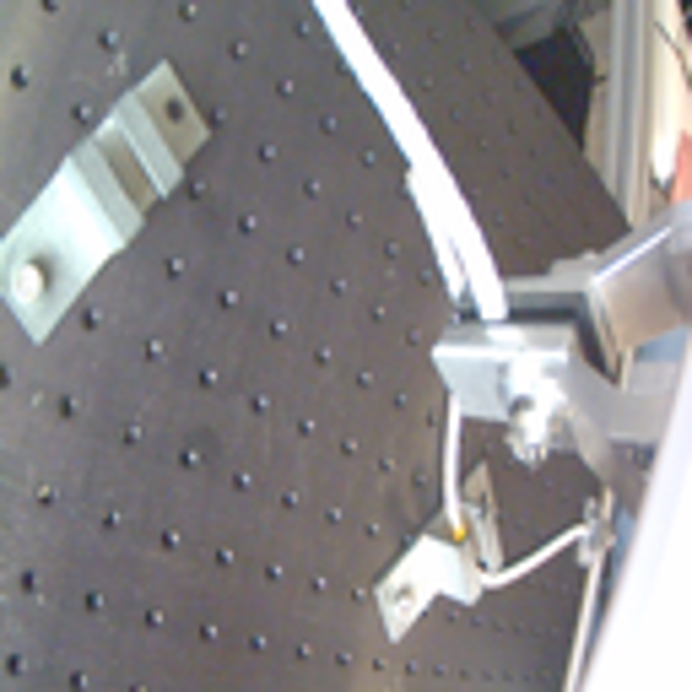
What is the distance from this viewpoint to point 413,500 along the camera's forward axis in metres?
0.298

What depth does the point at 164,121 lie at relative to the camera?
8.19 inches

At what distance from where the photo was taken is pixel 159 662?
0.214 m

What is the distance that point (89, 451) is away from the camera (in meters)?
0.197

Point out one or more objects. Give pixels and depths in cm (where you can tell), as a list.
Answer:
- cable [408, 132]
- clip [94, 197]: 17.0 cm

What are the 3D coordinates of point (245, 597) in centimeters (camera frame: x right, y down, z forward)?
(-4.2, 8.0, 23.8)

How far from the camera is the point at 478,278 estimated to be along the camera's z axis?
0.410 ft

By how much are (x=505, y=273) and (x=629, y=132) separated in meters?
0.246

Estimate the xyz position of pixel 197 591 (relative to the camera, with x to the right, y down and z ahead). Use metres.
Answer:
(-0.060, 0.075, 0.225)

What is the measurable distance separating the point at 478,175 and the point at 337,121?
0.103 meters

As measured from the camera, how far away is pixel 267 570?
0.246m

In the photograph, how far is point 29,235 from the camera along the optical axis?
17.9cm

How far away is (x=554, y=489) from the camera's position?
0.383m

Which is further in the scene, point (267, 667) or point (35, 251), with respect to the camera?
point (267, 667)

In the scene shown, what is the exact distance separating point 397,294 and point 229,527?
4.71 inches

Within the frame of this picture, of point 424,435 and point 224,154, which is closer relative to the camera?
point 224,154

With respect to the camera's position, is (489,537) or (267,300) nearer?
(267,300)

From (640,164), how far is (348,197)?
1.154 ft
